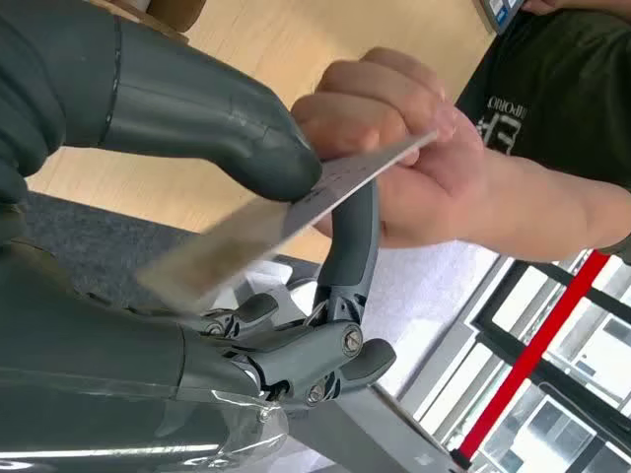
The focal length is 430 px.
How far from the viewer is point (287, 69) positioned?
1.264ft

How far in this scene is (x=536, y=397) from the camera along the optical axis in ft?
9.654

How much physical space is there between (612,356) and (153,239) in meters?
2.971

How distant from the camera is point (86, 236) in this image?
1.116 meters

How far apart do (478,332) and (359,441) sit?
2.580 m

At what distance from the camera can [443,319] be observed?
10.273 feet

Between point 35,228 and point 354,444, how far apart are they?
3.159ft

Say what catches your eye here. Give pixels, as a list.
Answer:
- ID card [285, 220]

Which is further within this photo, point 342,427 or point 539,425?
point 539,425

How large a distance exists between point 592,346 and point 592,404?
15.66 inches

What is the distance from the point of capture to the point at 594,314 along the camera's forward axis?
287.5 centimetres

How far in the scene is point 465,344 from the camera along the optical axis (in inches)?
128.43

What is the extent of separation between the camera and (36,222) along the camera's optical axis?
3.354 ft

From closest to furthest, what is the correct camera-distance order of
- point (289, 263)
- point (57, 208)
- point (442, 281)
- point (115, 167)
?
point (115, 167) < point (57, 208) < point (289, 263) < point (442, 281)

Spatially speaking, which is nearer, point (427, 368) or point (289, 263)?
point (289, 263)

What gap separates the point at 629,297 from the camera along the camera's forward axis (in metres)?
2.806

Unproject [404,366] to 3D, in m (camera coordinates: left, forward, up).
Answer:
(-0.663, 3.135, -0.962)

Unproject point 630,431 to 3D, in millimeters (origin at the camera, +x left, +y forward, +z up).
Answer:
(-1873, 2476, -1158)
